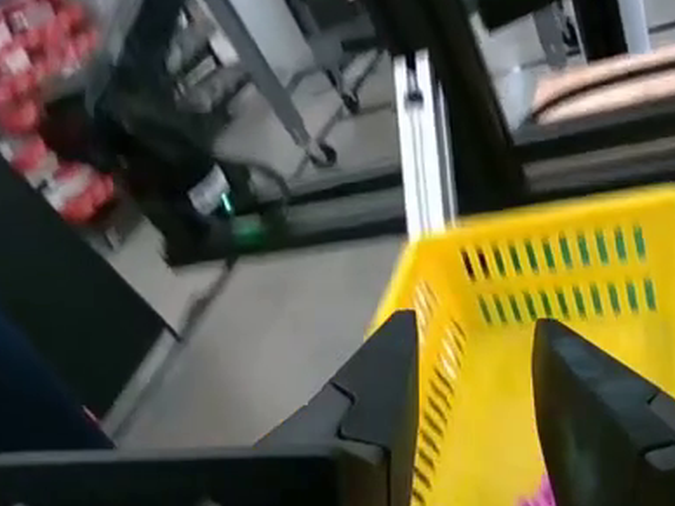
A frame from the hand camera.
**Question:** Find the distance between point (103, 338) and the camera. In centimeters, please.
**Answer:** 167.2 cm.

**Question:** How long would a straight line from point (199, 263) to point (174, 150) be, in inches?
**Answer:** 3.5 in.

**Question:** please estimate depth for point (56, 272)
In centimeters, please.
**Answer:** 161.8 cm.

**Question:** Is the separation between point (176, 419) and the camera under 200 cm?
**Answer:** Yes.

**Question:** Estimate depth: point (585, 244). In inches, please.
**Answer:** 8.0 in.

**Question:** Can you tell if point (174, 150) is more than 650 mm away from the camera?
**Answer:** No.

